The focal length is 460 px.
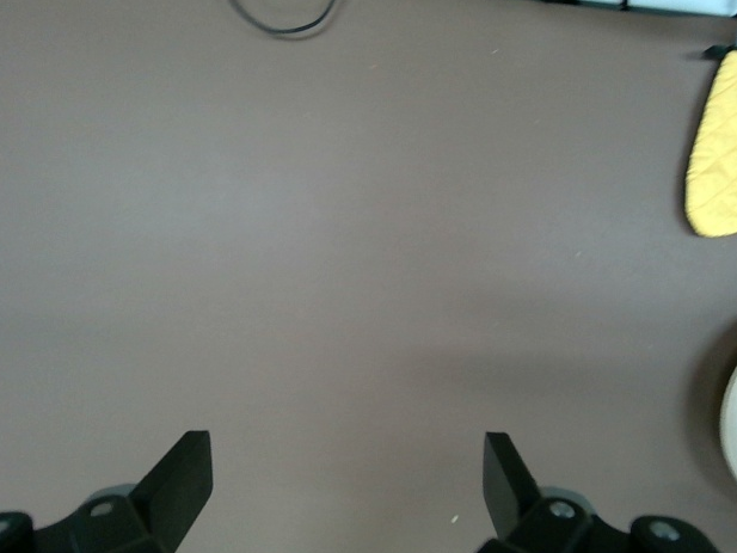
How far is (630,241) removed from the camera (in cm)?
59.9

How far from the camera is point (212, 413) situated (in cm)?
61.8

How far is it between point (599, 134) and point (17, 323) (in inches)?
31.42

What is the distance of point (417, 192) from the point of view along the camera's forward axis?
0.596 m

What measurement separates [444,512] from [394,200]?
1.407 feet

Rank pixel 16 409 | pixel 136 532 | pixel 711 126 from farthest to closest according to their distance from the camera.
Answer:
pixel 16 409 → pixel 711 126 → pixel 136 532

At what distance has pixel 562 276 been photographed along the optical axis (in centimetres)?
60.2

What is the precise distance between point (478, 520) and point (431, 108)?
21.83 inches

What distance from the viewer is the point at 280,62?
589 millimetres

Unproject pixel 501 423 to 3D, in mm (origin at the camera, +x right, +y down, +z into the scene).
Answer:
(179, 198, 615)

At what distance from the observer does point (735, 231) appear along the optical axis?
1.894 feet

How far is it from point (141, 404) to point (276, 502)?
0.225 metres

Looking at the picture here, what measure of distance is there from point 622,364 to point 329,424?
40.2 cm

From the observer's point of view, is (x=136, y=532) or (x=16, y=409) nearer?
(x=136, y=532)

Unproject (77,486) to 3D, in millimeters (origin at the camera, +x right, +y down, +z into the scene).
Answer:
(-396, 286, 626)

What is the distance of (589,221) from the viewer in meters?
0.597

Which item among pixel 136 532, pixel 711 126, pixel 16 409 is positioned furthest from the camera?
pixel 16 409

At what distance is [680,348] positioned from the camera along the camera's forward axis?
1.993 feet

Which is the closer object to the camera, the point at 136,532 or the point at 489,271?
the point at 136,532

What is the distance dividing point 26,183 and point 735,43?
0.917m

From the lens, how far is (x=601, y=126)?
58.9 centimetres

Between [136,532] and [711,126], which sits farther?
[711,126]

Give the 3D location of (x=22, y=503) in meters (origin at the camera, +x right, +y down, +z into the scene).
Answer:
(-0.470, 0.309, 0.628)
